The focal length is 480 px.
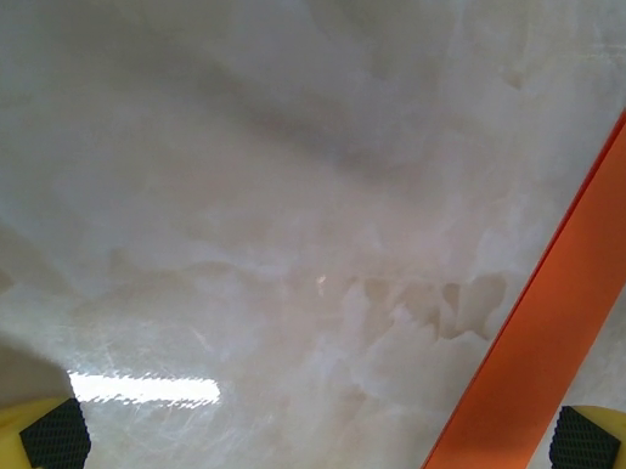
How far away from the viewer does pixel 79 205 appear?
0.085m

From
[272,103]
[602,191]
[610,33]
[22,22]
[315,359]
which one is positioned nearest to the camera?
[22,22]

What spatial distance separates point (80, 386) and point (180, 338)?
2.2cm

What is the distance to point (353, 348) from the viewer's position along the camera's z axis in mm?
140

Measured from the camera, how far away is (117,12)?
0.080 metres

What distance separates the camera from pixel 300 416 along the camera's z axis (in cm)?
13.5

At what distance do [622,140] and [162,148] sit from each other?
19.6 cm

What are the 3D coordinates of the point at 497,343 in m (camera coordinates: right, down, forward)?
(0.075, 0.044, 0.191)

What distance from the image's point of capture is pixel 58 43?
3.00 inches

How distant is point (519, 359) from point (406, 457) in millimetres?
70

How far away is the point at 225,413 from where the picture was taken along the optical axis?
0.119m

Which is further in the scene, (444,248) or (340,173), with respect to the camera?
(444,248)

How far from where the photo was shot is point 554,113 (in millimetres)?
164

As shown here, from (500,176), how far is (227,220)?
0.097 metres

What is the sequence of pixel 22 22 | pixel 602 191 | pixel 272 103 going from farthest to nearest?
1. pixel 602 191
2. pixel 272 103
3. pixel 22 22

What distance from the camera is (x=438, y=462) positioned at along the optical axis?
194mm

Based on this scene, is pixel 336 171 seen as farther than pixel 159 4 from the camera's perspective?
Yes

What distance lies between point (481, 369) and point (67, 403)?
0.510ft

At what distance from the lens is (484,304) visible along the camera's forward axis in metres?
0.176

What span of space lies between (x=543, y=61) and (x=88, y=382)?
0.156 m

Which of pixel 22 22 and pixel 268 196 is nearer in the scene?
pixel 22 22

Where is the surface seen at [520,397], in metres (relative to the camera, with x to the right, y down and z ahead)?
(0.098, 0.077, 0.222)

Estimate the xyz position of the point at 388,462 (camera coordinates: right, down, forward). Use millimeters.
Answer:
(28, 83, 171)
